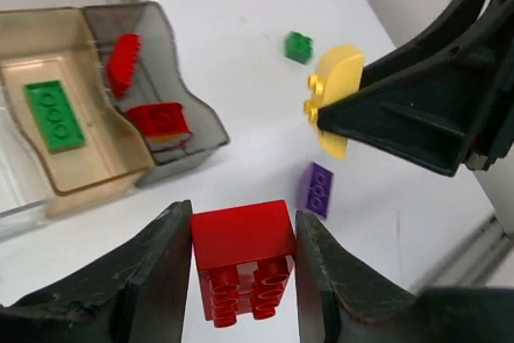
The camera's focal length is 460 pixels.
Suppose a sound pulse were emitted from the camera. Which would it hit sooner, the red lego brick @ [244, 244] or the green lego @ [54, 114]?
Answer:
The red lego brick.
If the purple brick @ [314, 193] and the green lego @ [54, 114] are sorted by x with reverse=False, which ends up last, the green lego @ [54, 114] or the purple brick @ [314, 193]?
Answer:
The purple brick.
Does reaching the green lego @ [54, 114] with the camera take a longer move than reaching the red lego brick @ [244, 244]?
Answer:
Yes.
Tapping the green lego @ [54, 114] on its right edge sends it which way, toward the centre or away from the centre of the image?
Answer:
Away from the centre.
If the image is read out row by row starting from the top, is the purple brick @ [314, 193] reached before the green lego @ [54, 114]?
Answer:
No.
